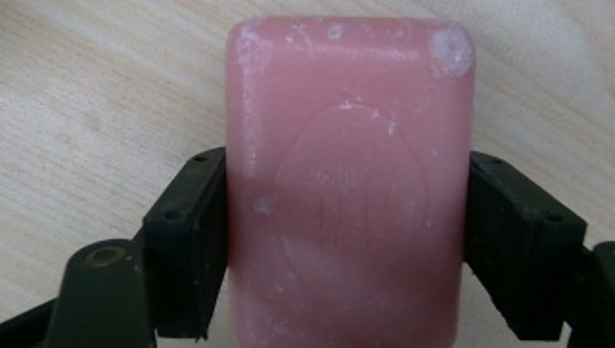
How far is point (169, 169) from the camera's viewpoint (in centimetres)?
11.5

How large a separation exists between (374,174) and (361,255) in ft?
0.054

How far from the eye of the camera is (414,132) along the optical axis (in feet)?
0.257

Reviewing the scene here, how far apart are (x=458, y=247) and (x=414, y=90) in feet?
0.113

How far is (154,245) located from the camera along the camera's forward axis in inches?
2.74

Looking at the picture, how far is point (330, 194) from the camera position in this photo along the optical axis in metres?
0.081

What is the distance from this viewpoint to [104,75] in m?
0.111

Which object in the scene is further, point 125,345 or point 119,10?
point 119,10

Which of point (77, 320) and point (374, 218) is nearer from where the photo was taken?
point (77, 320)

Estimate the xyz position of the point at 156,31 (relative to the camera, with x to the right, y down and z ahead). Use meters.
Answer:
(-0.040, -0.038, 0.109)

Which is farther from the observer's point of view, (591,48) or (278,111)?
(591,48)

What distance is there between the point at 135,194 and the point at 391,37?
82mm

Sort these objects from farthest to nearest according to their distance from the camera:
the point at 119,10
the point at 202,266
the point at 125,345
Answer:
the point at 119,10, the point at 202,266, the point at 125,345

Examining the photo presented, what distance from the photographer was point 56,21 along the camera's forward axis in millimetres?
108

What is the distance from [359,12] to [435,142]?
4.7 cm

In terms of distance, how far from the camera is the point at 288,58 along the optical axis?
0.248 ft

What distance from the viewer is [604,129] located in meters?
0.112

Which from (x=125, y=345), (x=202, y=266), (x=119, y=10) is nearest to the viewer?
(x=125, y=345)

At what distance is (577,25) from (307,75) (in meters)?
0.081

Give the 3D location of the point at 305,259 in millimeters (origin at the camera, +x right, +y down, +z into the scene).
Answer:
(0, 17, 84)

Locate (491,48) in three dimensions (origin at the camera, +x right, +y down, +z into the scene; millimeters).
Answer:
(49, -33, 109)

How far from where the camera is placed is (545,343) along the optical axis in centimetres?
12.3

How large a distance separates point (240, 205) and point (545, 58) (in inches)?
3.50
